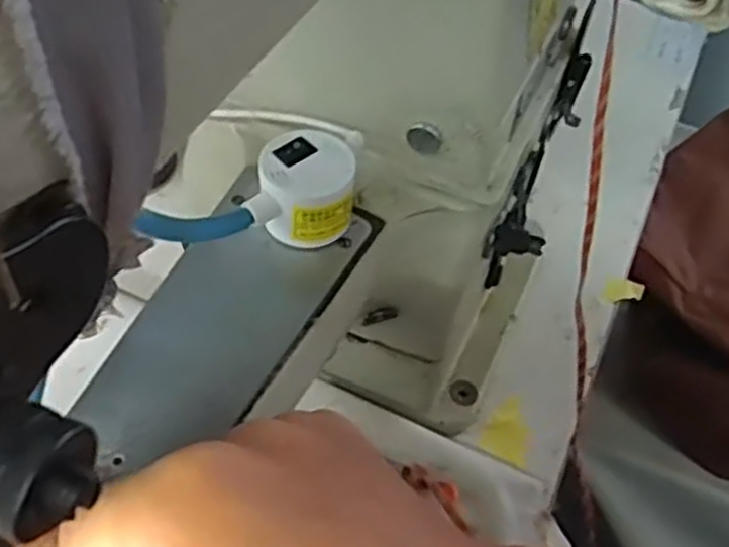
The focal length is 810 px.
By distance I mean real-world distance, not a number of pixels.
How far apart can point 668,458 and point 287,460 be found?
56.2 cm

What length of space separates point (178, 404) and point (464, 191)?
0.478 feet

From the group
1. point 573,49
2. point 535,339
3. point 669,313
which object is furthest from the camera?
point 669,313

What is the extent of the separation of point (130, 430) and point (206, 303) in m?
0.056

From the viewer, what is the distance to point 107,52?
0.110 m

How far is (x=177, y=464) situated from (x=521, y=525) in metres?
0.249

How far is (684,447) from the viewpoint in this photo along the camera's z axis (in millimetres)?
662

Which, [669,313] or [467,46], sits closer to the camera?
[467,46]

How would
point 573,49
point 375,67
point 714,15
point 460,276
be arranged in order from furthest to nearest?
point 573,49, point 460,276, point 375,67, point 714,15

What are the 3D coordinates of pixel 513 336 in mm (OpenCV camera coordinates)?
(87, 36, 471)

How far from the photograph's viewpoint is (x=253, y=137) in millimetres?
359

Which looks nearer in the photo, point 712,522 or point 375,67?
point 375,67

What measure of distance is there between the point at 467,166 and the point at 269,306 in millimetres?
100

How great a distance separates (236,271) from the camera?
1.019ft

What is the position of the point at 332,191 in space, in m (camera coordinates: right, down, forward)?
(-0.012, -0.031, 0.300)

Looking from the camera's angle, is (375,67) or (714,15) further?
(375,67)

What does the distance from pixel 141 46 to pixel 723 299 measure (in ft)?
2.121

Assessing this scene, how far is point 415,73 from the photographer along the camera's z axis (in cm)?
31.4

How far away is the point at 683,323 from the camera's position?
65.7 cm

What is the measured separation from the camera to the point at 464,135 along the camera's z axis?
320mm

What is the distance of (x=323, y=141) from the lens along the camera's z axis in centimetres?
31.1

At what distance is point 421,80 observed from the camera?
31.4 cm

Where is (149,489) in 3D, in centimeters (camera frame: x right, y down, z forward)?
(-5.0, 5.0, 19.1)
